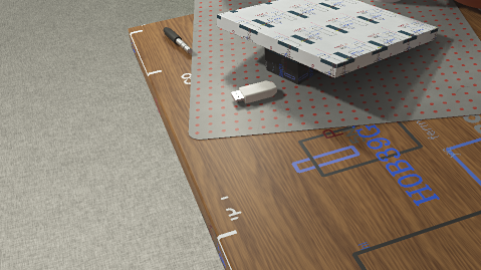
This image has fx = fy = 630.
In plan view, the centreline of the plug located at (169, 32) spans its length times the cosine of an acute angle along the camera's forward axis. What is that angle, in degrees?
about 27°
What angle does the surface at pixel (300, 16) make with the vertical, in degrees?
about 78°
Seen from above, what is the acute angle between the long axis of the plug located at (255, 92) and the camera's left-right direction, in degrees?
about 19°
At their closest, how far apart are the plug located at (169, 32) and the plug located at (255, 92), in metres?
about 0.100 m
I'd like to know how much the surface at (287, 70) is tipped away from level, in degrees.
about 90°
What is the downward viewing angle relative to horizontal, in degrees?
about 37°
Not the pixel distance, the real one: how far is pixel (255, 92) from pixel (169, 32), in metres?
about 0.166 m
